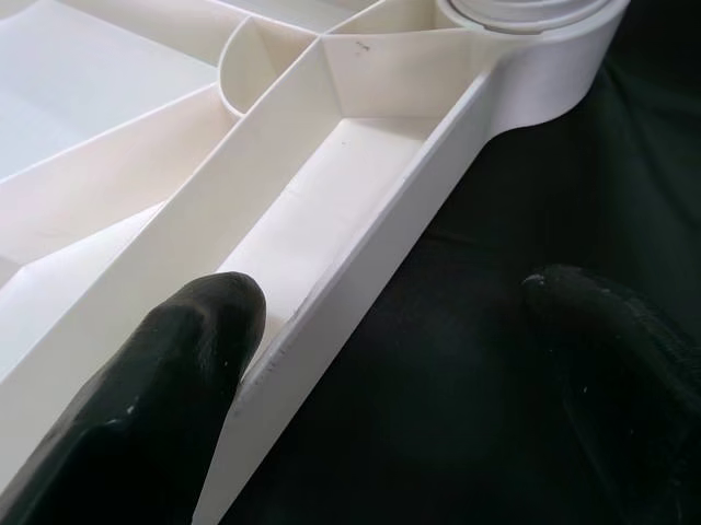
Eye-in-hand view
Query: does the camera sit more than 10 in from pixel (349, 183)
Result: no
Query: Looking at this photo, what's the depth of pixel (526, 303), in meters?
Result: 0.097 m
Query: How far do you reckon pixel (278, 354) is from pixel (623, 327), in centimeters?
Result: 5.9 cm
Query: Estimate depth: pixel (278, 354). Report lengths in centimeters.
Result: 8.6 cm
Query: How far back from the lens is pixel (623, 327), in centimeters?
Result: 6.8 cm
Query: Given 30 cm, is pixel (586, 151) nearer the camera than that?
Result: yes
